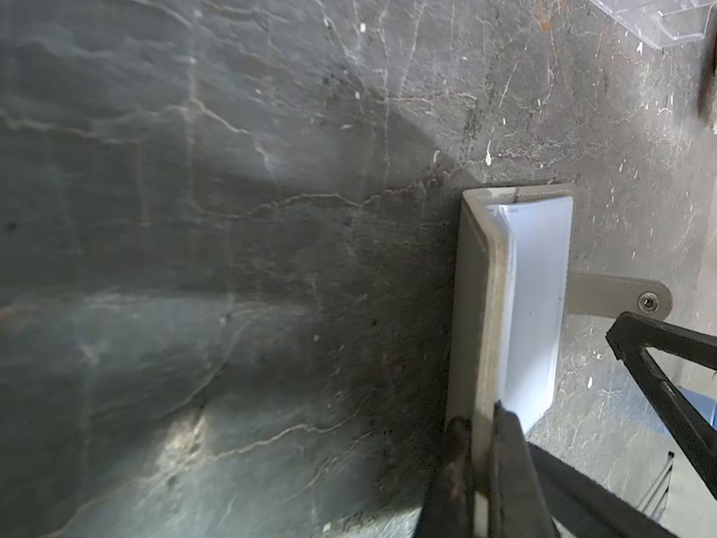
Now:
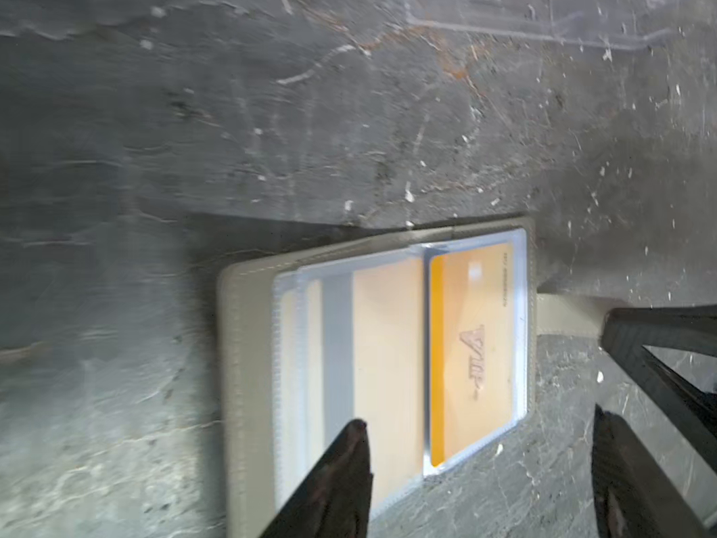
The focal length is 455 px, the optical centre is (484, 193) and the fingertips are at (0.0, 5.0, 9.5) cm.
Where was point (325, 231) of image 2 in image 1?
[410, 184]
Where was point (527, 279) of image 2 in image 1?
[567, 264]
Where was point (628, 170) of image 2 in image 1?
[634, 171]
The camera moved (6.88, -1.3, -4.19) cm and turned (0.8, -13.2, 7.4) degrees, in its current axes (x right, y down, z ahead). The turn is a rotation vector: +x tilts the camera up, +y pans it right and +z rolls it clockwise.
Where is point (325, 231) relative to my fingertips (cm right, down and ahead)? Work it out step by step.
Same point in image 1: (410, 184)
Lens distortion: small
Without the rotation = (410, 184) rotated by (-0.8, 13.2, -7.4) degrees = (515, 193)
Disparity in x = 515 - 325 = 190 px
Pixels from centre = 515 - 484 = 31 px
Depth = (focal length * move right - pixels from centre * move ahead) / disparity = (455 * 6.88 - 31 * (-4.19)) / 190 = (3130.4 - (-129.89)) / 190 = 3260.29 / 190 = 17.2 cm
Right of the camera = (x - centre x) * depth / focal length = (325 - 484) * 17.2 / 455 = -6.0 cm
Down from the camera = (y - centre y) * depth / focal length = (231 - 193) * 17.2 / 455 = 1.4 cm
Offset = (right, down, depth) - fingertips = (-6.0, 1.4, 17.2) - (0.0, 5.0, 9.5) = (-6.0, -3.6, 7.7) cm
Between the fingers? no
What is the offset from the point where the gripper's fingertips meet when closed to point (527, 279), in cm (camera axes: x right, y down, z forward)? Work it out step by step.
Same point in image 1: (567, 264)
Lens distortion: small
Without the rotation = (567, 264) rotated by (-0.8, 13.2, -7.4) degrees = (692, 257)
Disparity in x = 692 - 527 = 165 px
Pixels from centre = 692 - 484 = 208 px
Depth = (focal length * move right - pixels from centre * move ahead) / disparity = (455 * 6.88 - 208 * (-4.19)) / 165 = (3130.4 - (-871.52)) / 165 = 4001.92 / 165 = 24.3 cm
Right of the camera ~ 2.3 cm
Down from the camera ~ 4.3 cm
Offset = (right, down, depth) - fingertips = (2.3, 4.3, 24.3) - (0.0, 5.0, 9.5) = (2.3, -0.7, 14.8) cm
Between the fingers? no
